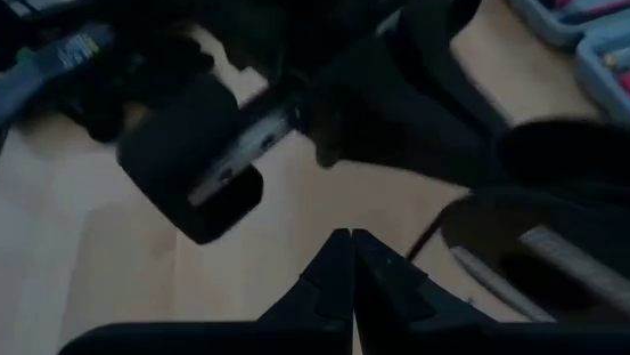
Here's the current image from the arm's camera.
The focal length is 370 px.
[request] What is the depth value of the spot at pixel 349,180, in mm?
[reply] The range from the camera to the spot at pixel 349,180 is 268 millimetres.
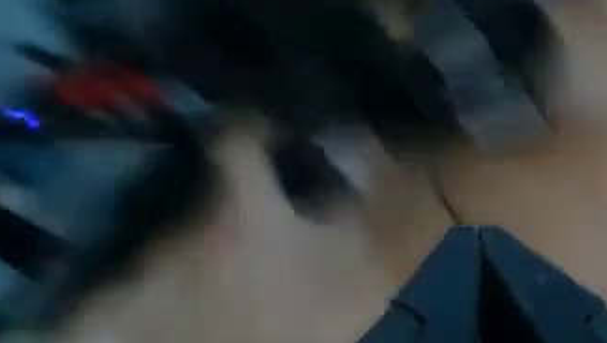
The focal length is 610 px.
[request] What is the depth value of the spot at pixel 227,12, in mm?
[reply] The range from the camera to the spot at pixel 227,12 is 367 millimetres.
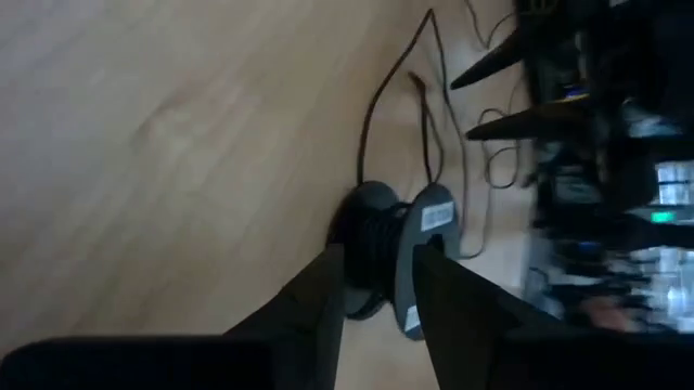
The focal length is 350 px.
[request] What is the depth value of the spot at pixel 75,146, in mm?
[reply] The range from the camera to the spot at pixel 75,146 is 77 millimetres.
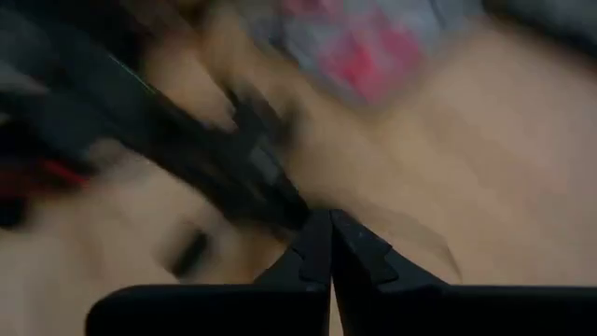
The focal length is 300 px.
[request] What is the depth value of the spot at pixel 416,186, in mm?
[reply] The range from the camera to the spot at pixel 416,186 is 291 millimetres.
